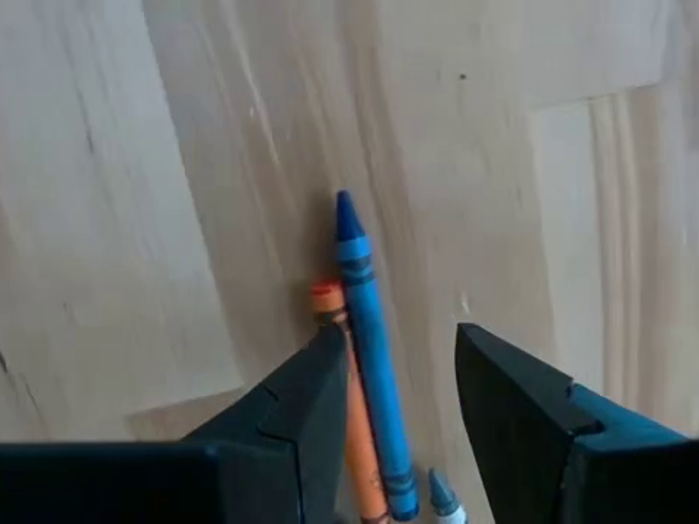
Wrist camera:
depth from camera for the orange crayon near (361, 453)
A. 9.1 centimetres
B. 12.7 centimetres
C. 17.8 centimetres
B
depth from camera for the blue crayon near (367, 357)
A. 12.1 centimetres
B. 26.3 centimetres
A
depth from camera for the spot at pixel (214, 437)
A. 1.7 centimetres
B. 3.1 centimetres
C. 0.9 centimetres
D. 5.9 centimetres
D
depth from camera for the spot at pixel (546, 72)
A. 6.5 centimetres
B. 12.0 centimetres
B
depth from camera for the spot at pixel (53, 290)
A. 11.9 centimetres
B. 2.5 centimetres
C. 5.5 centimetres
A
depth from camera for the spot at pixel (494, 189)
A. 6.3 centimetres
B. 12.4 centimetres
B
